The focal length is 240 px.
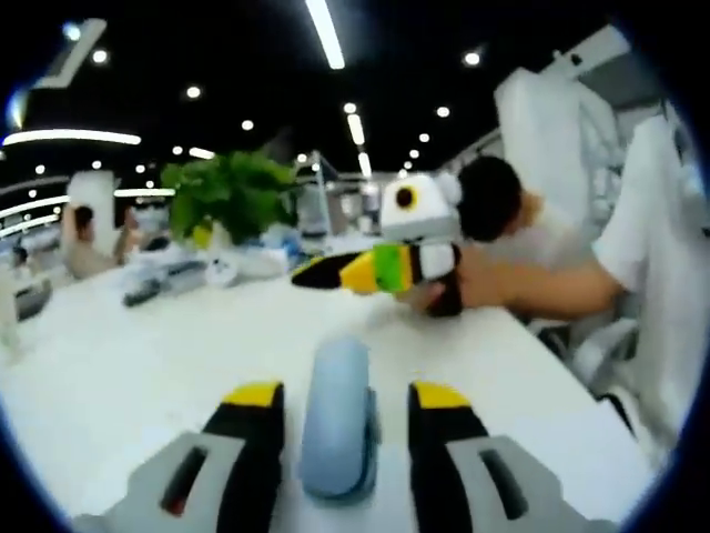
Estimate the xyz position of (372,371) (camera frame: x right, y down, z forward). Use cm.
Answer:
(1.4, 6.9, 15.9)

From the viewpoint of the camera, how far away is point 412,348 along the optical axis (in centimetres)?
18.7

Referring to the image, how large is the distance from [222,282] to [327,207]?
0.989ft

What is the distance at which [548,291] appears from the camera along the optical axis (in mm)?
227

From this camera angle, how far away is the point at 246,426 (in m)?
0.07

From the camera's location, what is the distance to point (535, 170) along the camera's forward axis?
5.650ft

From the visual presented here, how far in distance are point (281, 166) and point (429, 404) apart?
1.671 feet

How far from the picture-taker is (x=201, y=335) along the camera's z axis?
20.1 cm

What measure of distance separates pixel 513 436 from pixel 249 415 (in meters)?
0.13

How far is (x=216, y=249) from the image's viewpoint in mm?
419

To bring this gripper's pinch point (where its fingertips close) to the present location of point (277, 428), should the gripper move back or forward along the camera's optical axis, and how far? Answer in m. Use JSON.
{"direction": "back", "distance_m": 0.043}

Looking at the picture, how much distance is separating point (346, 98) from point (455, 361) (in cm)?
401.5

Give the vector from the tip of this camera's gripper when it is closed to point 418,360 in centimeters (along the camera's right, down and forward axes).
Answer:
(5.3, 1.5, 4.5)

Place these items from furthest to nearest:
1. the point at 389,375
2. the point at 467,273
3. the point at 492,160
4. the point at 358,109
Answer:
the point at 358,109 → the point at 492,160 → the point at 467,273 → the point at 389,375

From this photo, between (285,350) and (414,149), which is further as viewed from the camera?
(414,149)

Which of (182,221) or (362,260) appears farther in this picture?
(182,221)

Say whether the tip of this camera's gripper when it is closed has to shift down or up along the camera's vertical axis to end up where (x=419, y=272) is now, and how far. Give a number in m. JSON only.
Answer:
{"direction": "up", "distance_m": 0.052}

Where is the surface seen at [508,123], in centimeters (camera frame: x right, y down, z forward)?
(187.2, -182.4, 193.7)

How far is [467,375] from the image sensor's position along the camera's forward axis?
0.469 feet

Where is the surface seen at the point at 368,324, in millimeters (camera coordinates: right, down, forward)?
(16, 50, 234)

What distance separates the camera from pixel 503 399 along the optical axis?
0.11 meters

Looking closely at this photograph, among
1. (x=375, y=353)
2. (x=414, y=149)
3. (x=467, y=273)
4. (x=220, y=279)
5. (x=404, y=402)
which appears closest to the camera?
(x=404, y=402)

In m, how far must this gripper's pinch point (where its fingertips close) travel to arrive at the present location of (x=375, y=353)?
0.06

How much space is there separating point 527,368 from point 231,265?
1.395 ft

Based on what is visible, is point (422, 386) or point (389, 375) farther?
point (389, 375)

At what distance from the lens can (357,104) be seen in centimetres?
318.5

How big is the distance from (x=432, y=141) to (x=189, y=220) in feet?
17.87
